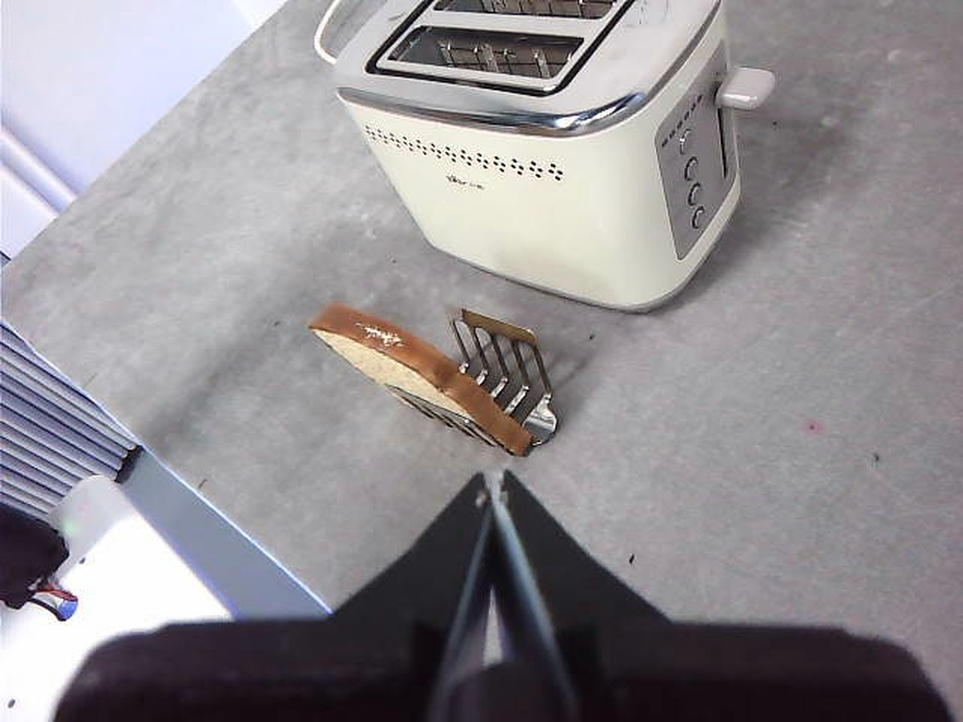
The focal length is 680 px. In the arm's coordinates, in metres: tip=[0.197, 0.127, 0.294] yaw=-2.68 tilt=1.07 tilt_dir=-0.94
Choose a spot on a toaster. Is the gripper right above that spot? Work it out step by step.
Toaster: pixel (557, 167)
Where the gripper would land: below the image
Gap right in the image ≈ -0.001 m
Gap up in the image ≈ 0.263 m
Image right, in the arm's axes = (cos(yaw), sin(yaw)) = (cos(-2.68), sin(-2.68)) = (-0.895, -0.445)
Image up, in the arm's axes = (-sin(yaw), cos(yaw)) = (0.445, -0.895)
Move = gap right * image right + gap up * image up = -0.001 * (-0.895, -0.445) + 0.263 * (0.445, -0.895) = (0.118, -0.235) m
Goal = tip + move = (0.197, 0.127) + (0.118, -0.235) = (0.315, -0.108) m
Length of the move = sqrt(0.118^2 + (-0.235)^2) = 0.263 m
Lined up (within 0.02 m)? 0.263 >= 0.02, so no
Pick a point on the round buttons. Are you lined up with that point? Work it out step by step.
Round buttons: pixel (692, 173)
Where the gripper would land: below the image
Gap right in the image ≈ 0.074 m
Gap up in the image ≈ 0.288 m
Image right, in the arm's axes = (cos(yaw), sin(yaw)) = (cos(-2.68), sin(-2.68)) = (-0.895, -0.445)
Image up, in the arm's axes = (-sin(yaw), cos(yaw)) = (0.445, -0.895)
Move = gap right * image right + gap up * image up = 0.074 * (-0.895, -0.445) + 0.288 * (0.445, -0.895) = (0.062, -0.291) m
Goal = tip + move = (0.197, 0.127) + (0.062, -0.291) = (0.259, -0.164) m
Length of the move = sqrt(0.062^2 + (-0.291)^2) = 0.298 m
Lined up (within 0.02 m)? 0.298 >= 0.02, so no
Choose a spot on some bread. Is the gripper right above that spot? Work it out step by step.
Bread: pixel (407, 361)
Where the gripper would land: below the image
Gap right in the image ≈ -0.090 m
Gap up in the image ≈ 0.164 m
Image right, in the arm's axes = (cos(yaw), sin(yaw)) = (cos(-2.68), sin(-2.68)) = (-0.895, -0.445)
Image up, in the arm's axes = (-sin(yaw), cos(yaw)) = (0.445, -0.895)
Move = gap right * image right + gap up * image up = -0.090 * (-0.895, -0.445) + 0.164 * (0.445, -0.895) = (0.154, -0.107) m
Goal = tip + move = (0.197, 0.127) + (0.154, -0.107) = (0.351, 0.020) m
Length of the move = sqrt(0.154^2 + (-0.107)^2) = 0.188 m
Lined up (within 0.02 m)? 0.188 >= 0.02, so no
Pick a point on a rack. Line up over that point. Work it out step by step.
Rack: pixel (503, 361)
Where the gripper would land: below the image
Gap right in the image ≈ -0.072 m
Gap up in the image ≈ 0.253 m
Image right, in the arm's axes = (cos(yaw), sin(yaw)) = (cos(-2.68), sin(-2.68)) = (-0.895, -0.445)
Image up, in the arm's axes = (-sin(yaw), cos(yaw)) = (0.445, -0.895)
Move = gap right * image right + gap up * image up = -0.072 * (-0.895, -0.445) + 0.253 * (0.445, -0.895) = (0.177, -0.194) m
Goal = tip + move = (0.197, 0.127) + (0.177, -0.194) = (0.374, -0.067) m
Length of the move = sqrt(0.177^2 + (-0.194)^2) = 0.263 m
Lined up before the move (within 0.02 m)? 0.263 >= 0.02, so no
